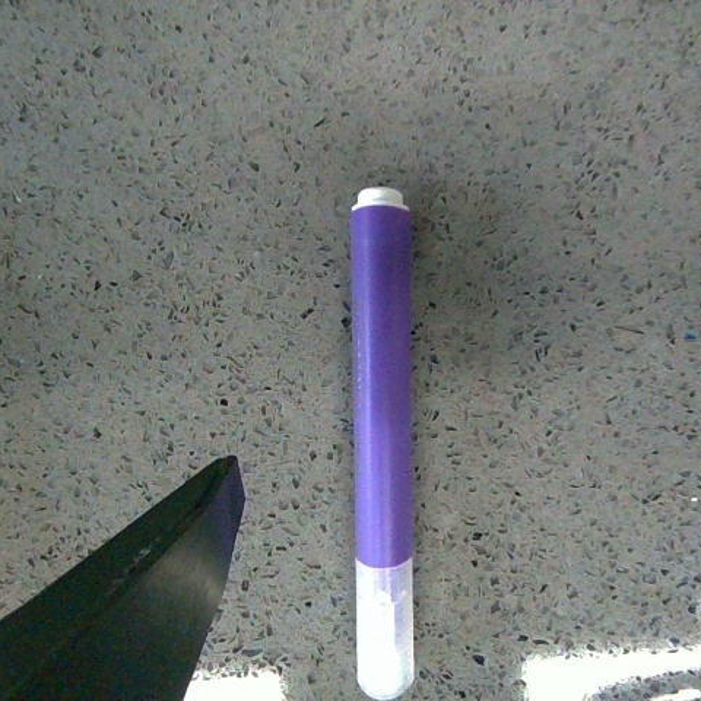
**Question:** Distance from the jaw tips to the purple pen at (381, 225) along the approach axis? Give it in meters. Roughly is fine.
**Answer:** Looks like 0.07 m.

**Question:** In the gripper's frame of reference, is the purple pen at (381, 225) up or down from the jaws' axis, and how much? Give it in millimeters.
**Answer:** Move 25 mm up.

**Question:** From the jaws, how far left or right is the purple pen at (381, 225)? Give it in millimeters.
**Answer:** Approximately 18 mm to the left.

